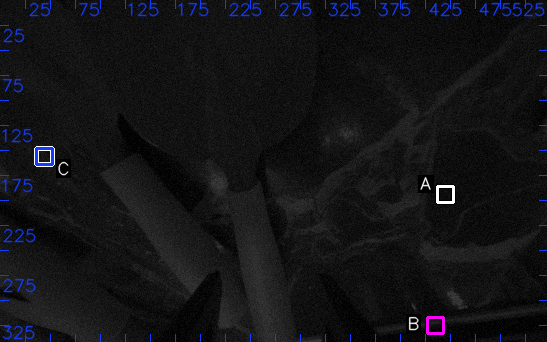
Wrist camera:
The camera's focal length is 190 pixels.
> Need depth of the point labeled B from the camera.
6.8 inches.
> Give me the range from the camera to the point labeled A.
4.0 inches.
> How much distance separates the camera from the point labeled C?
3.8 inches.
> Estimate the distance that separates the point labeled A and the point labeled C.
8.2 inches.
